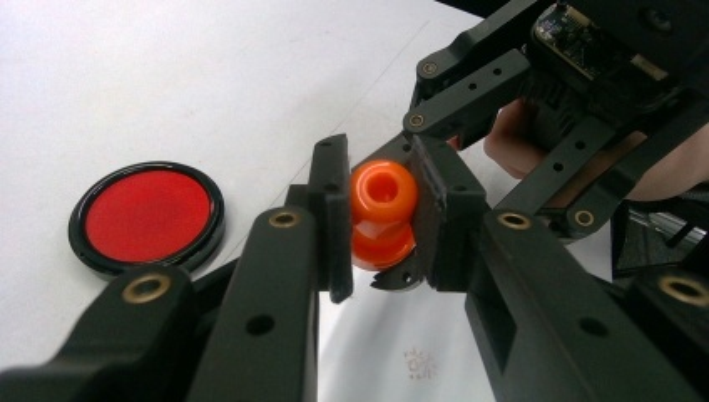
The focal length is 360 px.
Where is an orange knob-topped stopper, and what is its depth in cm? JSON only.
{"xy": [382, 185], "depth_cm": 10.3}
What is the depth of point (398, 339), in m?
0.174
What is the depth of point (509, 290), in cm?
6.3
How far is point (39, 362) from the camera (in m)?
0.142
